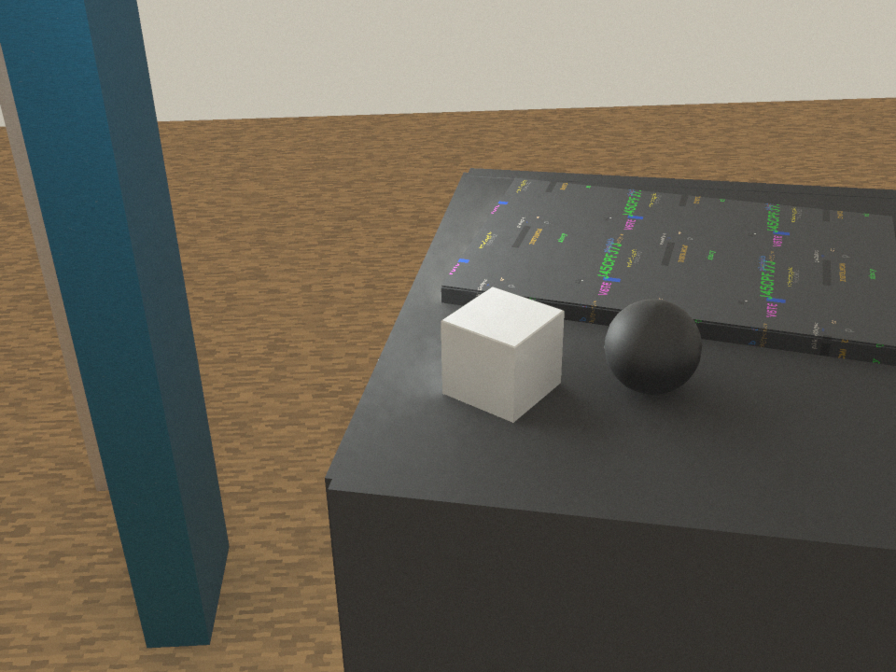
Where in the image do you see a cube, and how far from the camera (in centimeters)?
(502, 353), 42.4 centimeters

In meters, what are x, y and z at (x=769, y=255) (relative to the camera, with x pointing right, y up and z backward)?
(0.177, 0.045, -0.554)

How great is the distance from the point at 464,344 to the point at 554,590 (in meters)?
0.110

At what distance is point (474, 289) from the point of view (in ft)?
1.721

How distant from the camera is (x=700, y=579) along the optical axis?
390 mm

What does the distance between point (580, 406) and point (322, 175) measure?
12.908 ft

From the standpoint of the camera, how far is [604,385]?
463 millimetres

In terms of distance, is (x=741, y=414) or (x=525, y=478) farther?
(x=741, y=414)

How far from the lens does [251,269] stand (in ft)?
11.562

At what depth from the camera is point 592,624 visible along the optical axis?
41.3 centimetres

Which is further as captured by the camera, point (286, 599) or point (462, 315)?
point (286, 599)

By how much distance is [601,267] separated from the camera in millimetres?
544

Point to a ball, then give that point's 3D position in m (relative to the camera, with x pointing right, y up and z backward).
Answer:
[652,346], at (0.088, -0.005, -0.430)

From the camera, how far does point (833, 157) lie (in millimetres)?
4361

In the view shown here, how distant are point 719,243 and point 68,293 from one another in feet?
4.299

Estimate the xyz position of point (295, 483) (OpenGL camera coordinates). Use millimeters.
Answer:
(-380, -368, -2499)

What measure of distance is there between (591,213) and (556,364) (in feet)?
0.585

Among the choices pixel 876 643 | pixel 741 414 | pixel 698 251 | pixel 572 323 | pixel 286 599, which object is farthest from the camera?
pixel 286 599

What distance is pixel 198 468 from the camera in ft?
6.592
